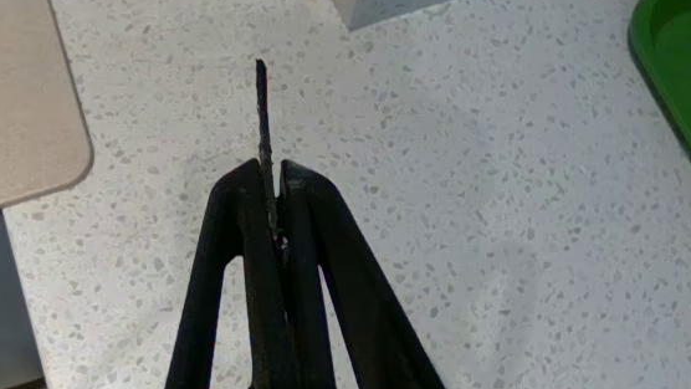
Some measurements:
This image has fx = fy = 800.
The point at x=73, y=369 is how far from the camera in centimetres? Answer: 37.3 cm
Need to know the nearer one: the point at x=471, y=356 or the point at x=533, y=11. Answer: The point at x=471, y=356
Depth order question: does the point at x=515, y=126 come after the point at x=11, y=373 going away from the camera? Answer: No
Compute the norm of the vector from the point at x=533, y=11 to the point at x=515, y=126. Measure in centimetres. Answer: 7.8 cm
